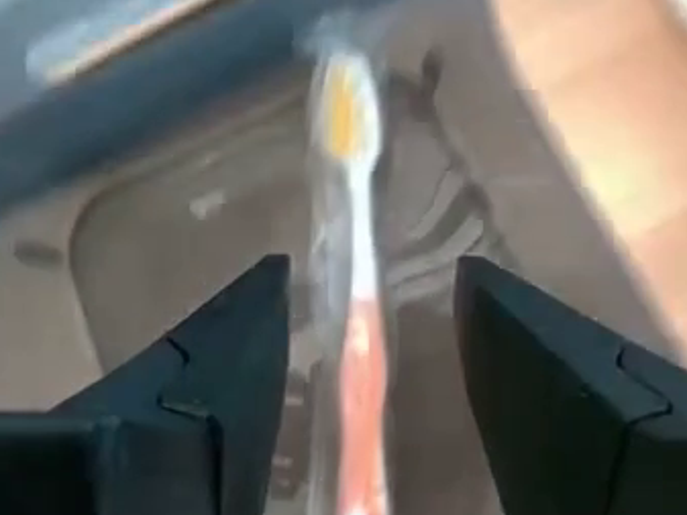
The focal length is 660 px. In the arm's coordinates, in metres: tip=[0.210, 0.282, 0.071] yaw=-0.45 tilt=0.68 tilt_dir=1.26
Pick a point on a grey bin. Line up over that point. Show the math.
Grey bin: at (162, 163)
Going straight down, the gripper lands at: (379, 327)
Gap right in the picture ≈ -0.064 m
Gap up in the picture ≈ 0.050 m
Picture right, in the arm's axes = (cos(yaw), sin(yaw)) = (cos(-0.45), sin(-0.45)) = (0.900, -0.435)
Picture up, in the arm's axes = (-sin(yaw), cos(yaw)) = (0.435, 0.900)
Move = gap right × picture right + gap up × picture up = -0.064 × (0.900, -0.435) + 0.050 × (0.435, 0.900) = (-0.036, 0.073) m
Goal = tip + move = (0.210, 0.282) + (-0.036, 0.073) = (0.174, 0.355) m
Length of the move = √((-0.036)² + 0.073²) = 0.081 m
Lined up to begin with (within 0.02 m)? 0.081 ≥ 0.02, so no
